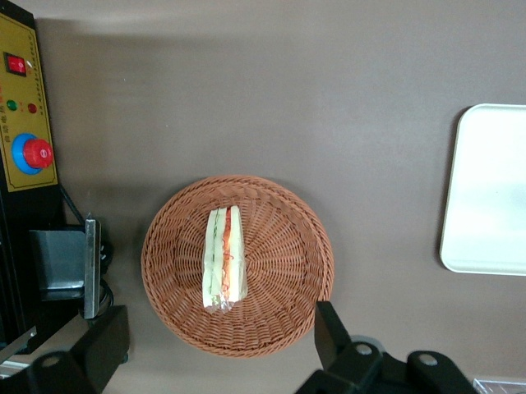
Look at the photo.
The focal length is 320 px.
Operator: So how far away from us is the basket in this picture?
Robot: Approx. 0.526 meters
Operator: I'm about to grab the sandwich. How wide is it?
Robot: Approx. 0.058 meters
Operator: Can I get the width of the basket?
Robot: Approx. 0.293 meters
